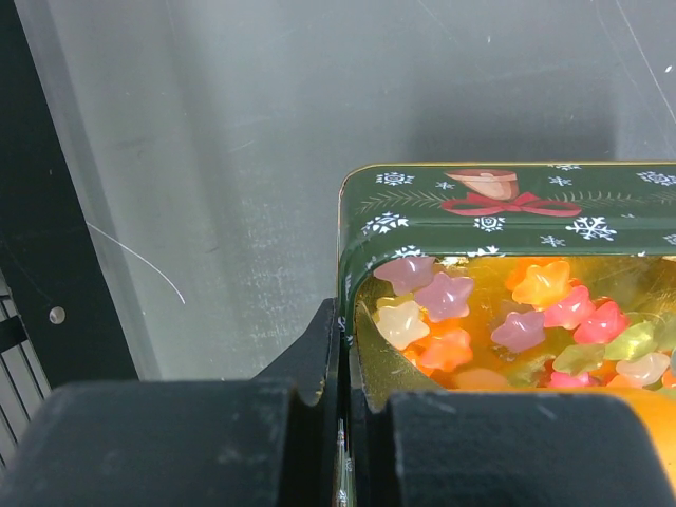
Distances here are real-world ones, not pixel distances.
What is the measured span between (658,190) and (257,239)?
0.182 meters

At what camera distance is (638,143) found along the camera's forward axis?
20.8 centimetres

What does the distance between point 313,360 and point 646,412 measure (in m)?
0.152

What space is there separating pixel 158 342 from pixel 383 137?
184mm

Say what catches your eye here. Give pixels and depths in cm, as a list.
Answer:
- tin [496,212]: 11.0 cm

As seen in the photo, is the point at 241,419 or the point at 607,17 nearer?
the point at 241,419

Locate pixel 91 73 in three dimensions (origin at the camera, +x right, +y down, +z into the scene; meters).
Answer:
(-0.131, -0.094, 0.212)

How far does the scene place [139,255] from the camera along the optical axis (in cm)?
24.0

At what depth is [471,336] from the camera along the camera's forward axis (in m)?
0.161

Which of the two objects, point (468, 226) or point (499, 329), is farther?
point (499, 329)

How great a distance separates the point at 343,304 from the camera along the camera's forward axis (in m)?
0.104

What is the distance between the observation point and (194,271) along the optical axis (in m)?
0.242

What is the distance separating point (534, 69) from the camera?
0.200m

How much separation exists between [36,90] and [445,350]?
0.712 feet

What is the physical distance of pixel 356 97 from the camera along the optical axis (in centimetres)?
20.9

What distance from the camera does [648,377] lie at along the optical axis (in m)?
0.164

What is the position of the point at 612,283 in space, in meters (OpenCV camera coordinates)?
(0.102, 0.011, 0.156)

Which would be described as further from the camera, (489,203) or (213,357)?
(213,357)
